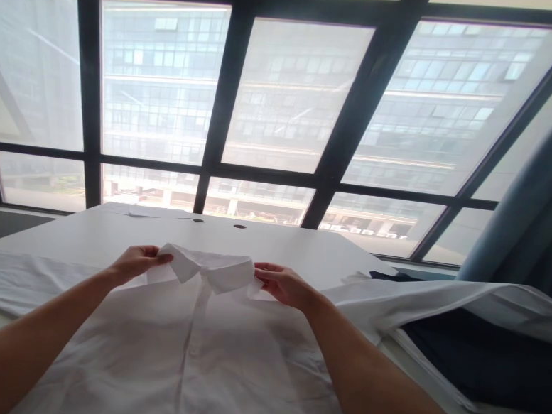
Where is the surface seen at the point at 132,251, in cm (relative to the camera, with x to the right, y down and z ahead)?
(-24.6, 10.4, 34.3)

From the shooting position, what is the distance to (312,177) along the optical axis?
1.724 m

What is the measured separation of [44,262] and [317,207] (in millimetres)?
1561

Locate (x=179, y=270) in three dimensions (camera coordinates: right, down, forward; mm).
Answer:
(-166, 153, 369)

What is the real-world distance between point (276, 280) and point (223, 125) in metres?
1.358

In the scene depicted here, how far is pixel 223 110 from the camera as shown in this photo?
4.679 ft

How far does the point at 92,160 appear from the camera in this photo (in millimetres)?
1346

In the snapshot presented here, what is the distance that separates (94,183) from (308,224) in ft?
5.294

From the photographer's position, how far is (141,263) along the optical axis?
323 mm

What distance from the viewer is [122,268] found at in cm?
29.5

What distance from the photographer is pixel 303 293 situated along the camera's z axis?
0.391 metres

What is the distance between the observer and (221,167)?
5.047ft

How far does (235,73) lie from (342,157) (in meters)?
0.927

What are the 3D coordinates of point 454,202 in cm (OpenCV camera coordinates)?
(119.3, -1.5, 215.8)

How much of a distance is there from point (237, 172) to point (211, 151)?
0.256 metres

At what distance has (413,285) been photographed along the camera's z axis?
586 mm

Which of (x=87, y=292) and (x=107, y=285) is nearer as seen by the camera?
(x=87, y=292)

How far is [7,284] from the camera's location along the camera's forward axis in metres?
0.280

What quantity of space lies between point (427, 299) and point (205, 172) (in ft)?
4.418
